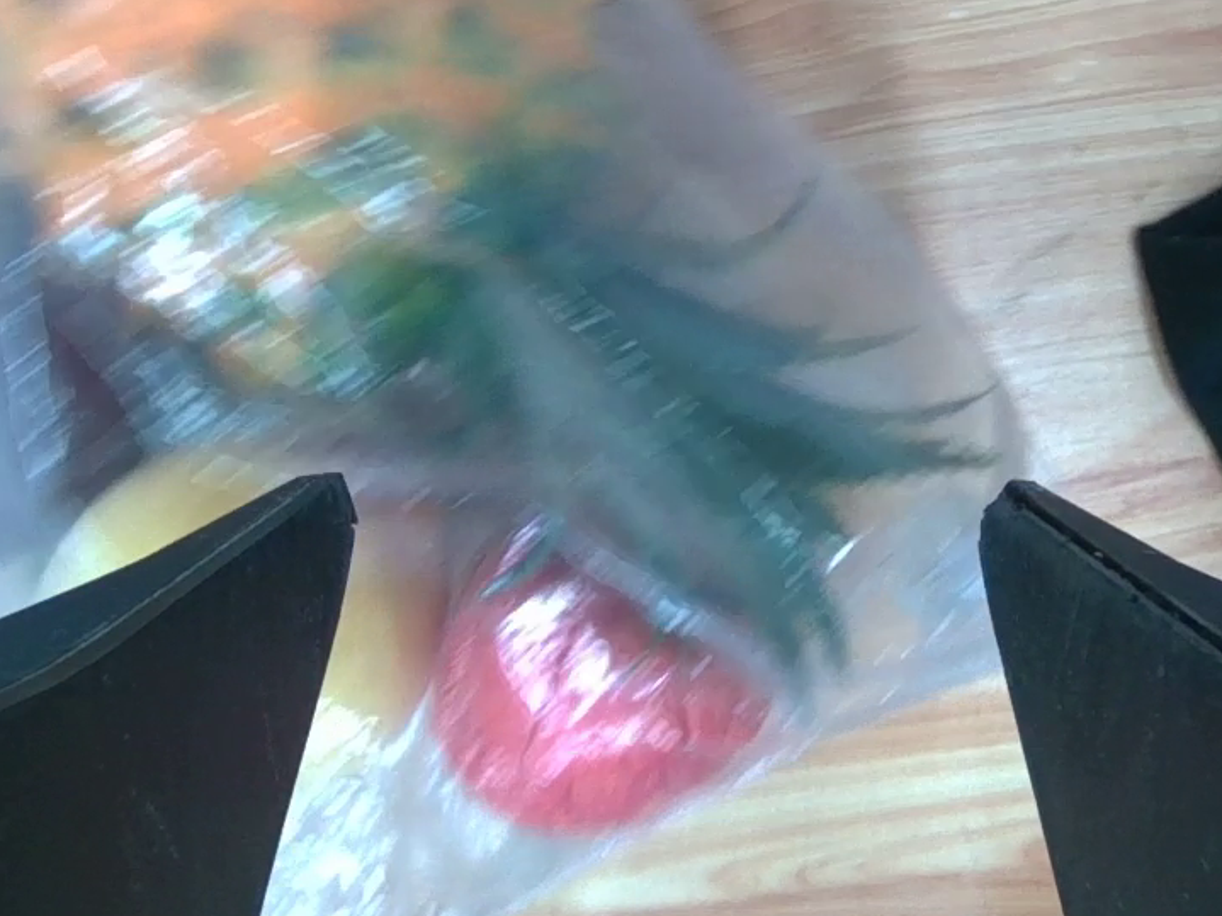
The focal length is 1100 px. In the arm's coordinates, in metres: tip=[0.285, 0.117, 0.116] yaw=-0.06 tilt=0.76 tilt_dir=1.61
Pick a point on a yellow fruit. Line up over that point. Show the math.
Yellow fruit: pixel (181, 491)
Going straight down, the gripper lands at: (710, 399)
Offset right in the picture ≈ -0.097 m
Offset up in the picture ≈ -0.010 m
Picture right, in the arm's axes = (cos(yaw), sin(yaw)) = (cos(-0.06), sin(-0.06)) = (0.998, -0.060)
Picture up, in the arm's axes = (-sin(yaw), cos(yaw)) = (0.060, 0.998)
Move = offset right × picture right + offset up × picture up = -0.097 × (0.998, -0.060) + (-0.010) × (0.060, 0.998) = (-0.097, -0.004) m
Target = tip + move = (0.285, 0.117) + (-0.097, -0.004) = (0.188, 0.113) m
Length of the move = √((-0.097)² + (-0.004)²) = 0.097 m
Lined up already (within 0.02 m)? 0.097 ≥ 0.02, so no
